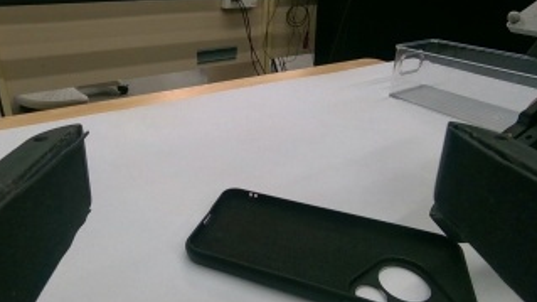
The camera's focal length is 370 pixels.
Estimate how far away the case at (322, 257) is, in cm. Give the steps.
Physical size ≈ 17.2 cm
Edges: (196, 229), (473, 291)
Size in the image = √((473 - 196)² + (291 - 229)²) = 284 px
Distance from the camera = focal length × physical size / size in the image = 370 × 17.2 / 284 = 22.4 cm
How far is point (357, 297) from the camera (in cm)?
19.8
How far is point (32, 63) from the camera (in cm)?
133.6
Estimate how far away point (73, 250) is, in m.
0.238
